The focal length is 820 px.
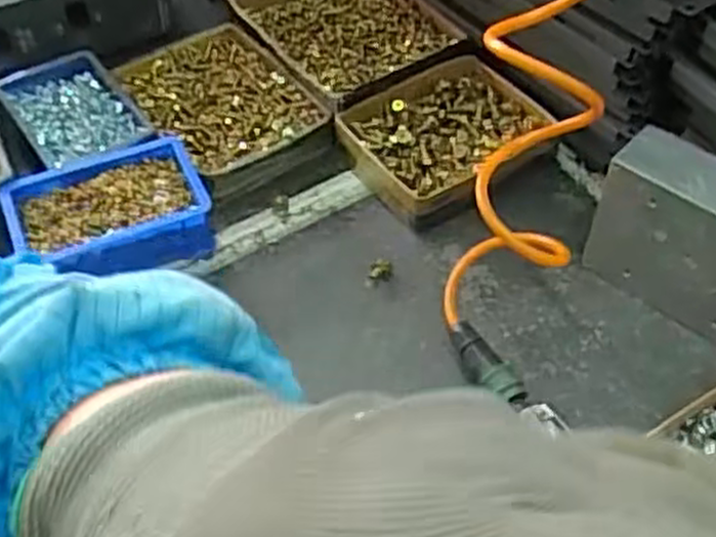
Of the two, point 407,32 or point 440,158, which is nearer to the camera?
point 440,158

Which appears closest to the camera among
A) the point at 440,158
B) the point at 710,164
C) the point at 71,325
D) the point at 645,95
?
the point at 71,325

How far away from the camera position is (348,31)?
85.2 cm

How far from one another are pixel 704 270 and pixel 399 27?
0.411m

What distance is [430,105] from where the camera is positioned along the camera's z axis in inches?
30.83

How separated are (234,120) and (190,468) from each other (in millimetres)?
639

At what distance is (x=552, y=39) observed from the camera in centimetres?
66.3

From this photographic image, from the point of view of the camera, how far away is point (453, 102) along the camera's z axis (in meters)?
0.789

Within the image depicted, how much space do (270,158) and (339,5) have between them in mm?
221

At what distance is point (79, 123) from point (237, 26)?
18.1 centimetres

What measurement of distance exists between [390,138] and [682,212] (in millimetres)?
283

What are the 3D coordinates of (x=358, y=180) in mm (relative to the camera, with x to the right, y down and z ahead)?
(1, -82, 769)

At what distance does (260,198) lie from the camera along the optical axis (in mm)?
749

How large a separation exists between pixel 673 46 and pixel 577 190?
169 millimetres

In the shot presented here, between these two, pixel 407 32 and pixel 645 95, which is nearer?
pixel 645 95

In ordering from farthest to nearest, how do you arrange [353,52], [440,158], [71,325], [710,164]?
[353,52], [440,158], [710,164], [71,325]

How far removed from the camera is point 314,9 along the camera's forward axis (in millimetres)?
872

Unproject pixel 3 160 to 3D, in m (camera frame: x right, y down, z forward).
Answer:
(-0.304, -0.094, 0.740)

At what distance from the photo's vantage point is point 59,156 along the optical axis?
74.3 cm

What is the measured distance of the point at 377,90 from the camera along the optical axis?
773 mm

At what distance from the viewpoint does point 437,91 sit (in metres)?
0.787

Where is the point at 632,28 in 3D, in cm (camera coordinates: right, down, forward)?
(21.3, -18.6, 61.8)

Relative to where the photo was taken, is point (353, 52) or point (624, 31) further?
point (353, 52)
